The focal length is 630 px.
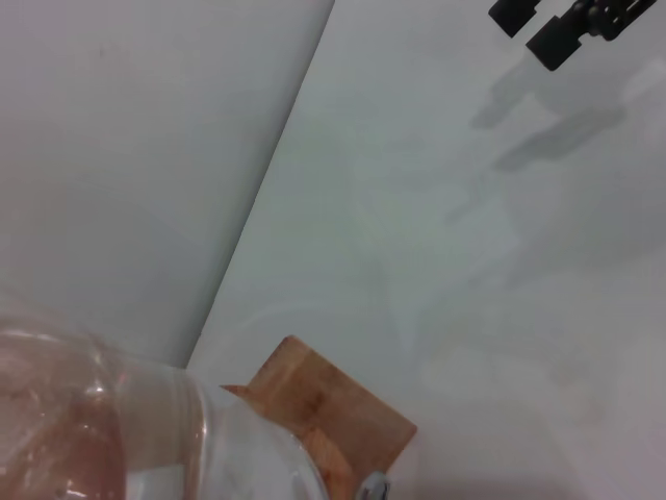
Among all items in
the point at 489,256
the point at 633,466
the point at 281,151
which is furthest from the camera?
the point at 281,151

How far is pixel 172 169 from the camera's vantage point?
0.457m

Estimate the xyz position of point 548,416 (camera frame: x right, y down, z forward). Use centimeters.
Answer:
(11.5, 8.4, 32.9)

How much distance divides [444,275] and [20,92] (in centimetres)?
27.0

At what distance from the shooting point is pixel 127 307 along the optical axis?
440 millimetres

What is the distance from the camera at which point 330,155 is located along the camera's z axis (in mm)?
484

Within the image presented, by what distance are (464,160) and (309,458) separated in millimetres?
243

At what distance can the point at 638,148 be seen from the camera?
14.68 inches

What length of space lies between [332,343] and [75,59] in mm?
235

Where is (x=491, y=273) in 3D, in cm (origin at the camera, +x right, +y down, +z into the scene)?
(9.9, 1.2, 37.9)

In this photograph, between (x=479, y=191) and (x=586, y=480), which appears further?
(x=479, y=191)

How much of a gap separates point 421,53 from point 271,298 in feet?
0.719

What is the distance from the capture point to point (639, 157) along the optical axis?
0.370 metres

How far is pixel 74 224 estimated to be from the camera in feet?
1.320

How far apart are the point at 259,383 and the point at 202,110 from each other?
0.280 m

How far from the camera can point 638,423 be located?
1.016ft

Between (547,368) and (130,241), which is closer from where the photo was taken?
(547,368)

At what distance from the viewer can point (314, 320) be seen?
42.2 cm

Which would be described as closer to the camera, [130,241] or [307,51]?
[130,241]

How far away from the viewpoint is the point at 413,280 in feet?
1.315

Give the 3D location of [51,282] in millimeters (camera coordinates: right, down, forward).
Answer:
(-169, 18, 395)

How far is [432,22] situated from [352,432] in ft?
1.106

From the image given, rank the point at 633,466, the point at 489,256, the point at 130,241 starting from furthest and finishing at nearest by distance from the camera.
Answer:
the point at 130,241 > the point at 489,256 > the point at 633,466
